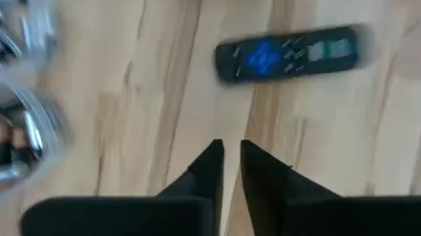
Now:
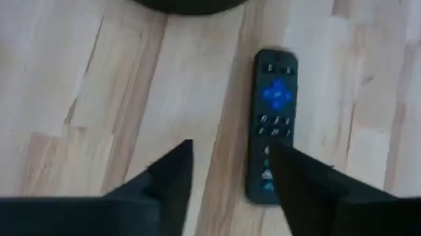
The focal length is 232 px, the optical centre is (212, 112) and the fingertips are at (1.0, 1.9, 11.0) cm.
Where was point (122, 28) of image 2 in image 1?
out of view
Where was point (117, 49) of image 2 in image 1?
[162, 16]
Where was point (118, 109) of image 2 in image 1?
[166, 69]
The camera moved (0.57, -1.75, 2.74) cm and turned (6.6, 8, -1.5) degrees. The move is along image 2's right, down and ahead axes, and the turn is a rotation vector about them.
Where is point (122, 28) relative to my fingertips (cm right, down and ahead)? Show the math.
Same point in image 1: out of view, so can't triangulate
Depth by eye ~ 23.5 cm
Right of the camera = (x - centre x) * depth / focal length = (122 - 212) * 23.5 / 232 = -9.1 cm
Down from the camera = (y - centre y) * depth / focal length = (28 - 112) * 23.5 / 232 = -8.5 cm
From the fingertips = (right, down, depth) - fingertips = (-9.1, -8.5, 23.5) - (1.0, 1.9, 11.0) = (-10.1, -10.4, 12.5) cm
Between the fingers? no
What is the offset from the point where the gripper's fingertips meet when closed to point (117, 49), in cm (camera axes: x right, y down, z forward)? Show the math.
Same point in image 1: (162, 16)
Lens distortion: small
Without the rotation = (162, 16) rotated by (-6.6, -8, 1.5) degrees = (132, 41)
Disparity in x = 132 - 117 = 15 px
Pixels from centre = 132 - 212 = -80 px
Depth = (focal length * move right - pixels from centre * move ahead) / disparity = (232 * 0.57 - (-80) * 2.74) / 15 = (132.24 - (-219.2)) / 15 = 351.44 / 15 = 23.4 cm
Right of the camera = (x - centre x) * depth / focal length = (117 - 212) * 23.4 / 232 = -9.6 cm
Down from the camera = (y - centre y) * depth / focal length = (49 - 112) * 23.4 / 232 = -6.4 cm
From the fingertips = (right, down, depth) - fingertips = (-9.6, -6.4, 23.4) - (1.0, 1.9, 11.0) = (-10.6, -8.3, 12.4) cm
Between the fingers? no
